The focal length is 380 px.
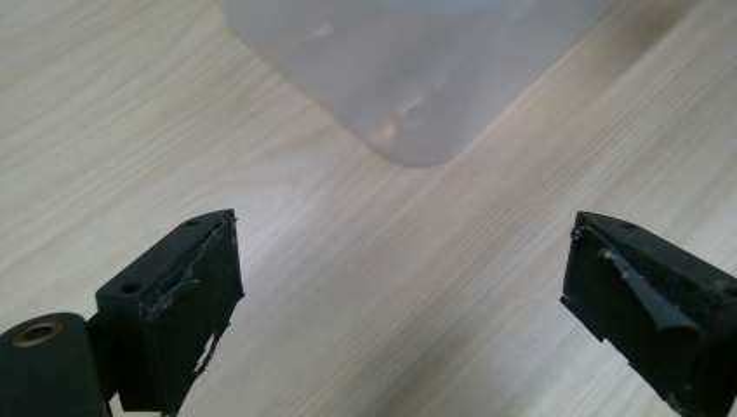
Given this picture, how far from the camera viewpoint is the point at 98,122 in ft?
0.665

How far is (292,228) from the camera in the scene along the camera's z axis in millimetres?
172

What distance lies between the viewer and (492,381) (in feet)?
0.468

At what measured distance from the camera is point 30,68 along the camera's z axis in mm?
222

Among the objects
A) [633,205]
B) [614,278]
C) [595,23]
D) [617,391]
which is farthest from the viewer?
[595,23]

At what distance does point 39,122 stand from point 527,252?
261 mm

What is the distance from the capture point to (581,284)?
8.6 cm

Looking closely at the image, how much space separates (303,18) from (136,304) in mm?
211

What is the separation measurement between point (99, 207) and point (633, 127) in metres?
0.263

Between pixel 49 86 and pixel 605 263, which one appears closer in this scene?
pixel 605 263

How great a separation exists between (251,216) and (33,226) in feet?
0.349

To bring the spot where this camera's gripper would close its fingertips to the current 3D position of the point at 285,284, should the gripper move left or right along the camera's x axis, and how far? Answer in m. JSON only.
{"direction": "left", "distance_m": 0.045}

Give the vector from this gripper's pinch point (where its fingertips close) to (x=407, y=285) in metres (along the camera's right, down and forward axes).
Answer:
(0.007, 0.025, 0.045)

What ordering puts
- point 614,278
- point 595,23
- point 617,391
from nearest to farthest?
1. point 614,278
2. point 617,391
3. point 595,23

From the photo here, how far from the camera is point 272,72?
21.0 centimetres

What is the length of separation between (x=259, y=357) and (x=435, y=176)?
4.32 inches

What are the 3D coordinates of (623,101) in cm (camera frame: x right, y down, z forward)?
(12.9, -5.4, 19.0)

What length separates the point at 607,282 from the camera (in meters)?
0.078

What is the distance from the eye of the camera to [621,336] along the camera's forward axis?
0.074m

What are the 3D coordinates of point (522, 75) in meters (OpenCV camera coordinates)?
(0.082, -0.071, 0.200)

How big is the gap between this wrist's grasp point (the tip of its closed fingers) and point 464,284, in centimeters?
5.9

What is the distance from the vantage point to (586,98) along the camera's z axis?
0.192 meters

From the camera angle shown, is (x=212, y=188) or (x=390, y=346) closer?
(x=390, y=346)

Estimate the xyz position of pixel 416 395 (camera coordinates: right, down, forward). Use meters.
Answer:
(0.018, 0.071, 0.142)

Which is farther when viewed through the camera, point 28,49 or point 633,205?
point 28,49

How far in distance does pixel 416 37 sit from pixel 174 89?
139 mm

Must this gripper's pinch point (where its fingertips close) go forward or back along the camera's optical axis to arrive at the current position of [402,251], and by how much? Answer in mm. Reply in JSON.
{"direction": "forward", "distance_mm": 51}
